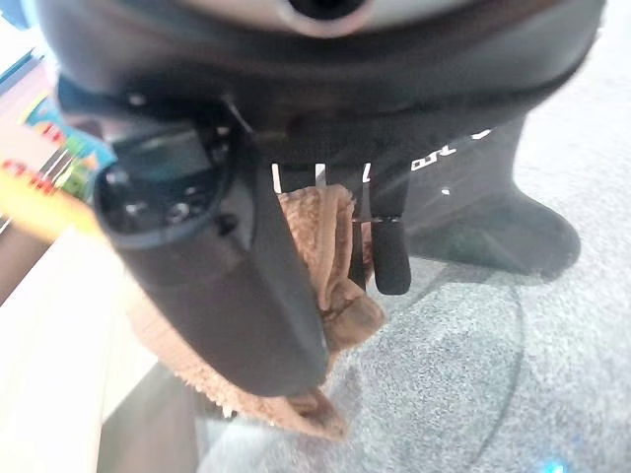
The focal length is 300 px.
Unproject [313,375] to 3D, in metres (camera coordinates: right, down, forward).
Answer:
(-0.001, 0.047, 0.106)

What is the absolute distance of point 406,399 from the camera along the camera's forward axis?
1.443 feet

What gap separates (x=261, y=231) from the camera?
0.07 meters

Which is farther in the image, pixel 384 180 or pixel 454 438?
pixel 454 438

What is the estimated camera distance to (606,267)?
38.6 cm

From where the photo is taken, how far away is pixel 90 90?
5.3 centimetres

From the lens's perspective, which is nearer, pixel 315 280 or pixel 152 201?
pixel 152 201

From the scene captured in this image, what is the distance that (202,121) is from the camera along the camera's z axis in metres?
0.06

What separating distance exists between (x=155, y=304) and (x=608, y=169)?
60.2 cm

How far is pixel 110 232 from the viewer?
66mm

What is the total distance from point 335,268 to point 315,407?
59mm

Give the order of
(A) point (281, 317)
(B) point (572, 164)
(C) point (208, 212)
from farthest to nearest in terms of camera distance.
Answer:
(B) point (572, 164), (A) point (281, 317), (C) point (208, 212)

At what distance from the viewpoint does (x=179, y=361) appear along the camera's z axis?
104 millimetres

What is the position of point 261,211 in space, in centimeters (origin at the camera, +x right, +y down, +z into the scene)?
(-1.3, -0.9, 7.3)

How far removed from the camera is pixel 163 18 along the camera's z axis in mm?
42

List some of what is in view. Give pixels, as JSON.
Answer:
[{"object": "cloth", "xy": [327, 246]}]

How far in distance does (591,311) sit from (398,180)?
43.8 centimetres
